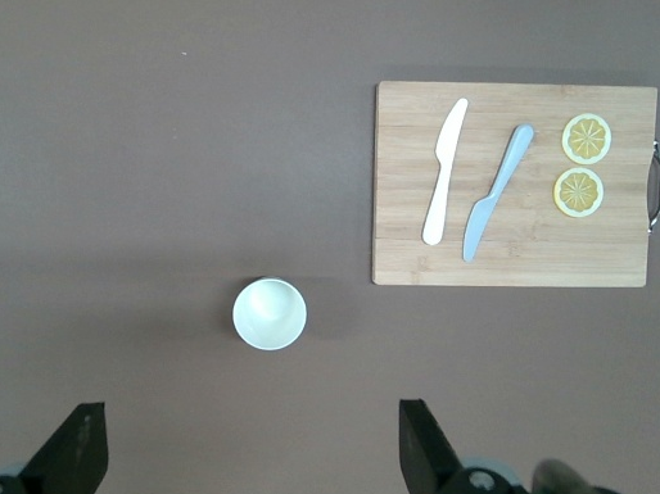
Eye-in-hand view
- the cutting board_width (centimeters): 33
- sensor-to-cutting board distance (centimeters): 59
- camera depth of the white knife (centimeters): 58
